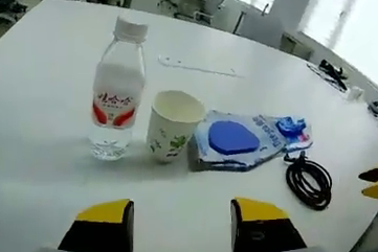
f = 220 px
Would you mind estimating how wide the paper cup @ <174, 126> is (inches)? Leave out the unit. 2.3
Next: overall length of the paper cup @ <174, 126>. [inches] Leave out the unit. 3.6
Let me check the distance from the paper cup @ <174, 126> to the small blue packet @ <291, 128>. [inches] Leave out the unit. 13.3
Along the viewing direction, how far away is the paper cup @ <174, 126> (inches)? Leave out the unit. 10.0
